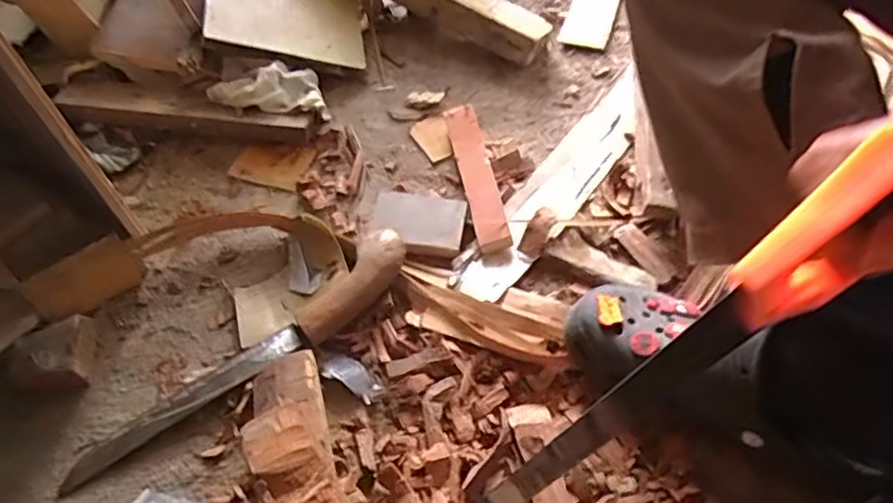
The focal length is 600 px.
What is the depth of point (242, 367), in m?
0.534
